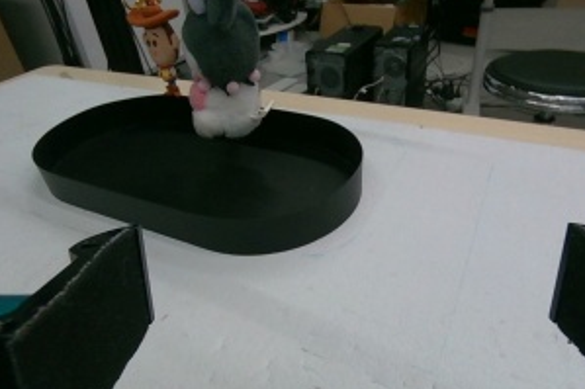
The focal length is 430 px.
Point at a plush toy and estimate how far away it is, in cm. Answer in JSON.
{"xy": [220, 34], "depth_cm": 28.8}
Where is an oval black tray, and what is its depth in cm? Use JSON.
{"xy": [251, 194], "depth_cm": 33.1}
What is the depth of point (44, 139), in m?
0.383
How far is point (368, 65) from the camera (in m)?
1.728
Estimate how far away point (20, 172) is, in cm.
39.5
